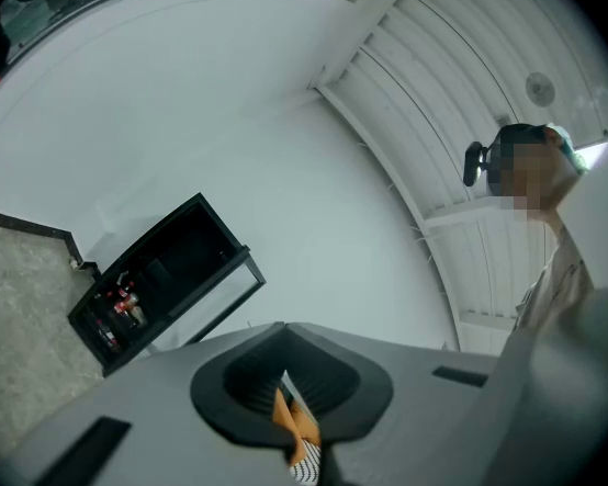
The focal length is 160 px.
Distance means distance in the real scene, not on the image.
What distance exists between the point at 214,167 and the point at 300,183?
694 millimetres

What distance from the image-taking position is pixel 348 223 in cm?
150.2

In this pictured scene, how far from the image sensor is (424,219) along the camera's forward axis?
1.669 m

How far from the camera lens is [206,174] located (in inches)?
41.12

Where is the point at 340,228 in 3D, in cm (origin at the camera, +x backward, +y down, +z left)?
(-146.2, -12.7, -32.7)

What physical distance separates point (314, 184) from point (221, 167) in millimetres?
778

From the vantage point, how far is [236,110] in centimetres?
114.4

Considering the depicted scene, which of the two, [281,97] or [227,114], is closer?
[227,114]

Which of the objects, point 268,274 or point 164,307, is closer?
point 164,307

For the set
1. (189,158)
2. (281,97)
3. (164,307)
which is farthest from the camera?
(281,97)

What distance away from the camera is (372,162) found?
5.679ft

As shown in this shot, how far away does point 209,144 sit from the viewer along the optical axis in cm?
105.5

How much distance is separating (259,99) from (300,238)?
1391 mm

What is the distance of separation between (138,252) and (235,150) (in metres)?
1.006

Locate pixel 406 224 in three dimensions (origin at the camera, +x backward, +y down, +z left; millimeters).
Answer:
(-1830, -223, -1223)

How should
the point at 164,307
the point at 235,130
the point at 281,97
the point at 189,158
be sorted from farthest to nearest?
1. the point at 281,97
2. the point at 235,130
3. the point at 189,158
4. the point at 164,307

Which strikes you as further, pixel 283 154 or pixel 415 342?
pixel 415 342

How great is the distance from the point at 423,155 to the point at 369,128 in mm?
614

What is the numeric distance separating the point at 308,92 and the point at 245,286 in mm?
2099

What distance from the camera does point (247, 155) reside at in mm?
1182

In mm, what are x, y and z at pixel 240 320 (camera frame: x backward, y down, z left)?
(-1069, 566, 447)

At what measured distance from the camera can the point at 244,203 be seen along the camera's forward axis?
3.770 ft

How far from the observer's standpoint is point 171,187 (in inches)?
36.55
